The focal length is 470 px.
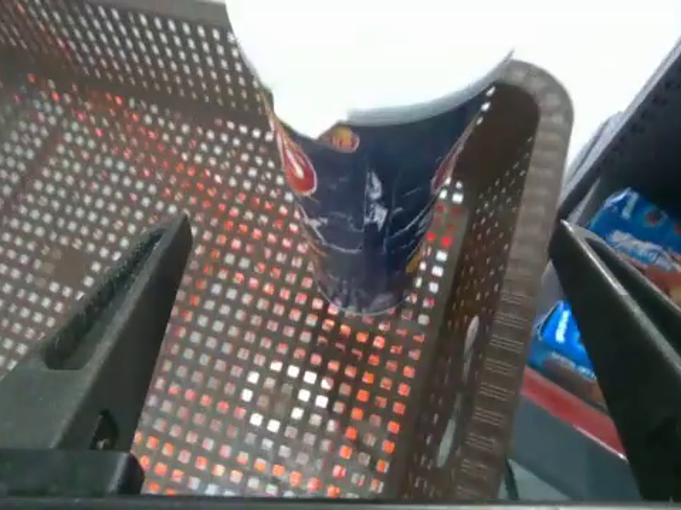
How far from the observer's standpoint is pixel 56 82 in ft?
1.165

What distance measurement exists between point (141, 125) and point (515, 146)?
10.15 inches

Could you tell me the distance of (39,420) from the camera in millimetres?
65

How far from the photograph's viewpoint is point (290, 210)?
1.006ft

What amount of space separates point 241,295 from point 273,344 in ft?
0.124

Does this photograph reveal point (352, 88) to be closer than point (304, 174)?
Yes

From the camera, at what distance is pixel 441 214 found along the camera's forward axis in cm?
29.5

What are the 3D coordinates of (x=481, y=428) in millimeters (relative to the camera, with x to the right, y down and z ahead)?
(55, 68, 181)

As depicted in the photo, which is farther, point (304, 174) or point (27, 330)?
point (27, 330)

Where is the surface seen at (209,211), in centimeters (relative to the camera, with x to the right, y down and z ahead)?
(-8.8, -2.9, 31.0)

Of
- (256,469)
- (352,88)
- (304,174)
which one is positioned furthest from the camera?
(256,469)

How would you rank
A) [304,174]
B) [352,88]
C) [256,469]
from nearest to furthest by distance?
1. [352,88]
2. [304,174]
3. [256,469]

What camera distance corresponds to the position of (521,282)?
0.199m

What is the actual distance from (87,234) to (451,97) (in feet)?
0.984

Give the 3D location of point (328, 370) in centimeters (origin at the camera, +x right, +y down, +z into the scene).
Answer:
(-0.7, 6.8, 27.1)

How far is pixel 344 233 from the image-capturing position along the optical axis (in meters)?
0.142

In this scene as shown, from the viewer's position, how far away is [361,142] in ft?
0.305

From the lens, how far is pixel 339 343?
275 millimetres

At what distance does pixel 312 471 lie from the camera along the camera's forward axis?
0.254m

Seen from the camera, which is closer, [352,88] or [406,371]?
[352,88]

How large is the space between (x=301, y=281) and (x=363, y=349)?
0.057 metres

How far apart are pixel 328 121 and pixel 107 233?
0.274m

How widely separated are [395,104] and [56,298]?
0.971 ft
